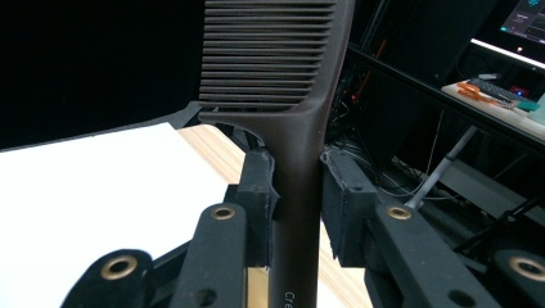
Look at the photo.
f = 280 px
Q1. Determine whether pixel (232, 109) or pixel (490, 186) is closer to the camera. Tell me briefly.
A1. Pixel (232, 109) is closest.

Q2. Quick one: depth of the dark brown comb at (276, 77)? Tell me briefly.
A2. Close to 8.7cm.

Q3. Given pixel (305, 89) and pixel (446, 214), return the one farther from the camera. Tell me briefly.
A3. Pixel (446, 214) lies farther out.

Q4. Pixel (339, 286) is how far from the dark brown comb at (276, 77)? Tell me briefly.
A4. It's about 31.8cm.

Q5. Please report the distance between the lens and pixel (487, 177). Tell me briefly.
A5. I'd say 124.6cm.

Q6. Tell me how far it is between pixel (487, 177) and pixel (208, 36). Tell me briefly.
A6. Around 153.0cm, point to point.

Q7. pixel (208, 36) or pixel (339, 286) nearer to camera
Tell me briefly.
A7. Pixel (208, 36), it seems.

